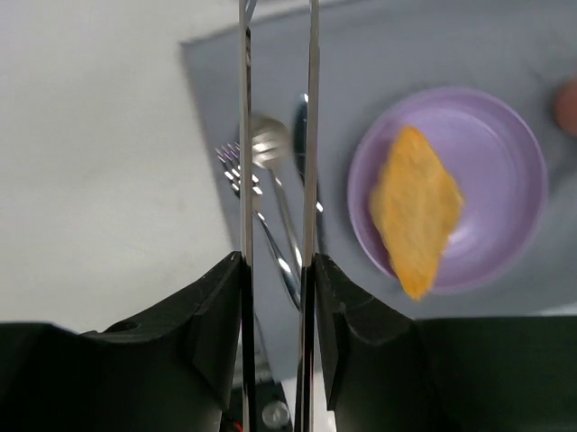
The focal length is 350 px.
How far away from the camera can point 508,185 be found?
0.364 m

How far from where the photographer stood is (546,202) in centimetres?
37.5

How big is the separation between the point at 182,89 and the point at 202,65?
3.1 cm

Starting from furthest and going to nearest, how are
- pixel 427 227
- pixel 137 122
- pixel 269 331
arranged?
pixel 269 331 → pixel 137 122 → pixel 427 227

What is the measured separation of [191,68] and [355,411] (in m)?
0.335

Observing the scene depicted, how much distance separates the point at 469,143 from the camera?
1.177ft

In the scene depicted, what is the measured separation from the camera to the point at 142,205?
1.168 ft

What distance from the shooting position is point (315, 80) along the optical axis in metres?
0.341

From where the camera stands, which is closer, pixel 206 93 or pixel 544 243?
pixel 206 93

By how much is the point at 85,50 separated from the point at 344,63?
24.7 cm

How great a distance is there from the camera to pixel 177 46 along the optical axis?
334 mm

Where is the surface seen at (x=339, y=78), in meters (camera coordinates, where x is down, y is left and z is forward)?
(-0.139, -0.047, 0.344)

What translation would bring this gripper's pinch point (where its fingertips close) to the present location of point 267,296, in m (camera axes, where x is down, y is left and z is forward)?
(0.064, 0.019, 0.224)

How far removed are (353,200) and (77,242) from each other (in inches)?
11.17

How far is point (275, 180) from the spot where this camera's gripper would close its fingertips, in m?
0.215

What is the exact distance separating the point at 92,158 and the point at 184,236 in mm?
117

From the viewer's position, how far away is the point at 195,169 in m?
0.353

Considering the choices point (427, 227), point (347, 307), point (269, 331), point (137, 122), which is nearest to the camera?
point (347, 307)

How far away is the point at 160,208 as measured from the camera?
0.357 m

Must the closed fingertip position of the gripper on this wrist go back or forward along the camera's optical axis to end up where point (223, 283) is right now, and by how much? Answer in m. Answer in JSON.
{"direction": "back", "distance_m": 0.042}

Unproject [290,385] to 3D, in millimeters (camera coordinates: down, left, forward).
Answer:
(185, 0, 395)

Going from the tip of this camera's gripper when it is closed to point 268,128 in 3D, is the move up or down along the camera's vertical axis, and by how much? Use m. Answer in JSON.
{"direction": "up", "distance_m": 0.104}

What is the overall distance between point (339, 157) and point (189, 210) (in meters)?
0.161

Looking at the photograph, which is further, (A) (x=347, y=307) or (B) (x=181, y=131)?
(B) (x=181, y=131)

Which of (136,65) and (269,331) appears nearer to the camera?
(136,65)

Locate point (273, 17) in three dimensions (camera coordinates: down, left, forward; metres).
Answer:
(-0.190, 0.016, 0.327)

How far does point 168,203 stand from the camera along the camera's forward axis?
14.06 inches
